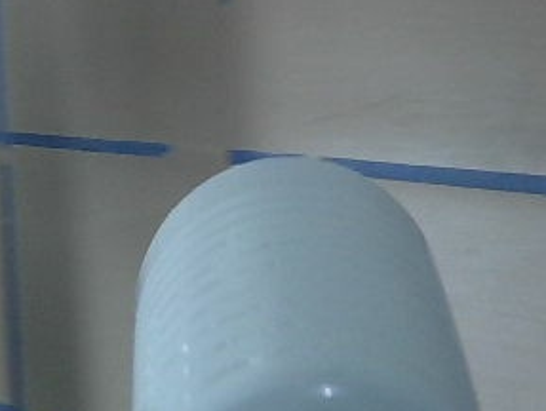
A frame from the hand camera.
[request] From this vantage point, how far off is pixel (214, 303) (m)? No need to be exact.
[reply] 0.15
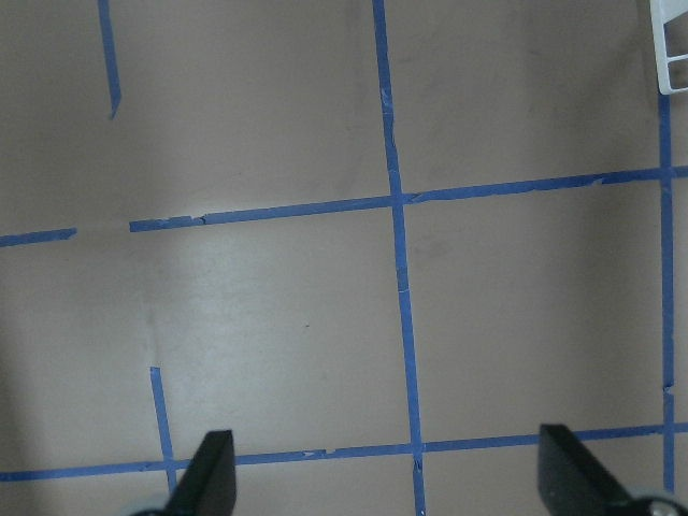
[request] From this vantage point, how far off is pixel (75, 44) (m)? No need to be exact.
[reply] 0.45
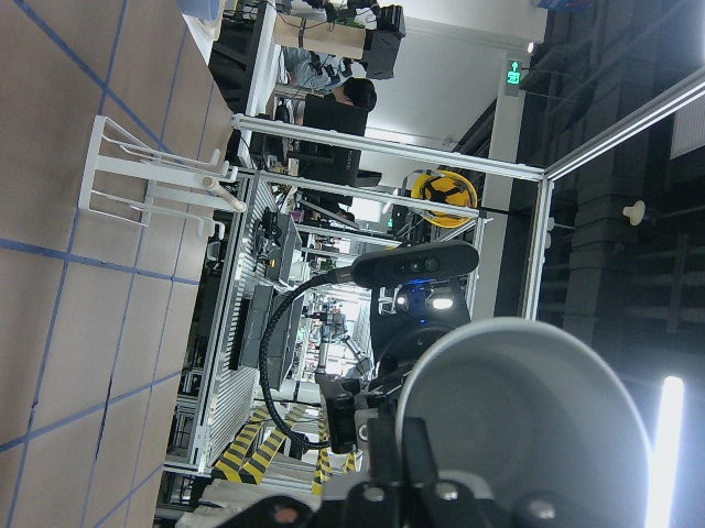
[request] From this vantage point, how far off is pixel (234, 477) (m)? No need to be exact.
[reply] 1.84
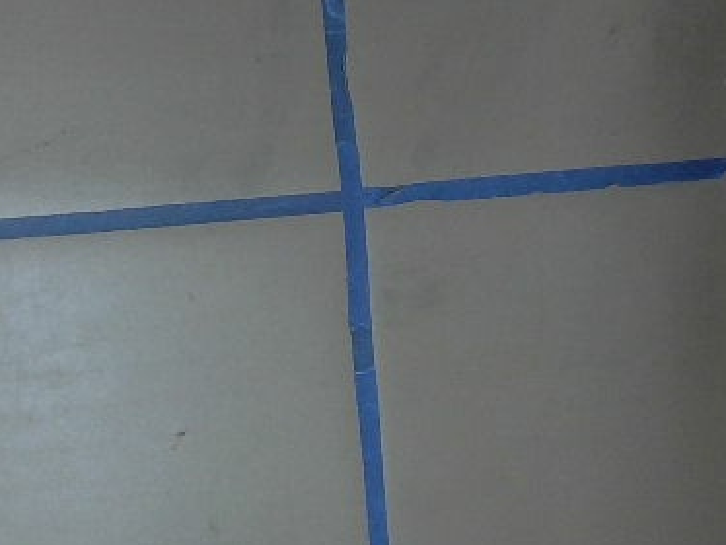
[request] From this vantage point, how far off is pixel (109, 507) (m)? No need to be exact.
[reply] 0.46
